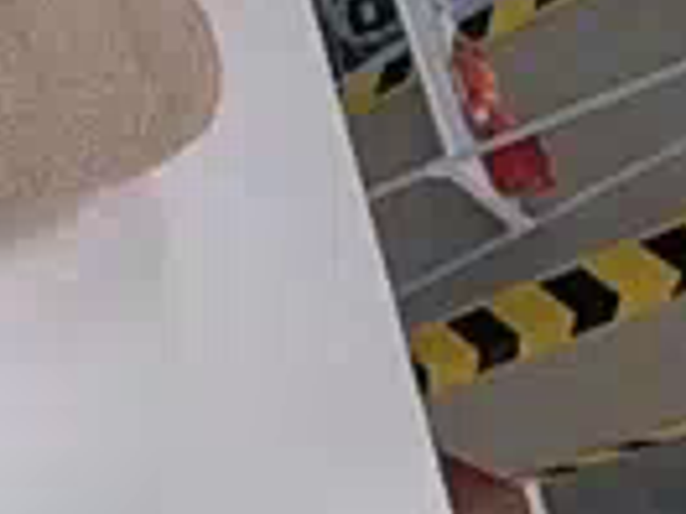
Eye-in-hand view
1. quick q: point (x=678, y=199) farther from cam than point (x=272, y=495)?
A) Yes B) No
A
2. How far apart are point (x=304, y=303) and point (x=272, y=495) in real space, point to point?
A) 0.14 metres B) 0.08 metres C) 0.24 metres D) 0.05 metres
B
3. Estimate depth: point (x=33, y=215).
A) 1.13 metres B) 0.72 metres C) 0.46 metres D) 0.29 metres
D
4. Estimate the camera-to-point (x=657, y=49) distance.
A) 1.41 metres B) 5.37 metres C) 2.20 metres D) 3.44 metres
C
